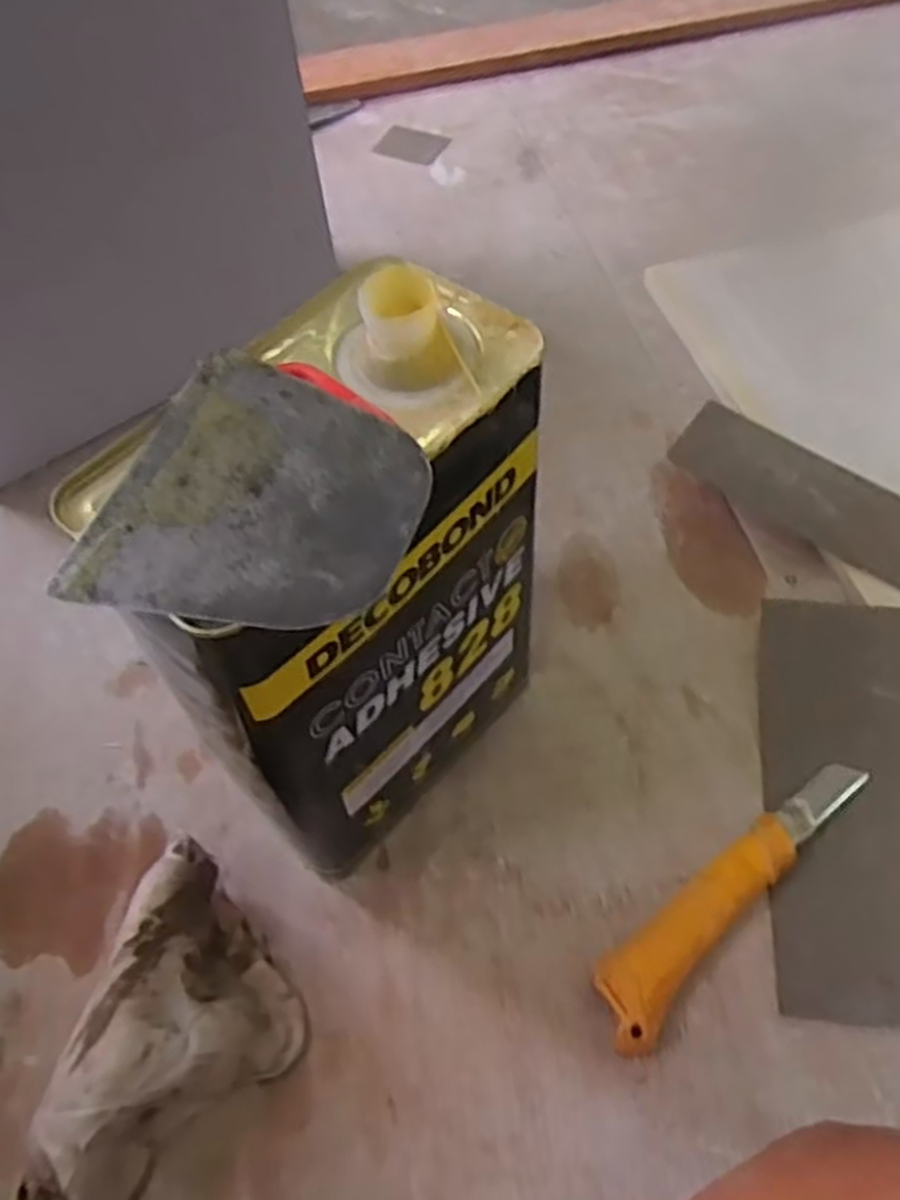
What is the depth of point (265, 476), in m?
0.289
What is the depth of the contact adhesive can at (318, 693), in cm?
40.1
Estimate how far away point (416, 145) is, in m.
0.849
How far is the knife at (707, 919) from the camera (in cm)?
44.4
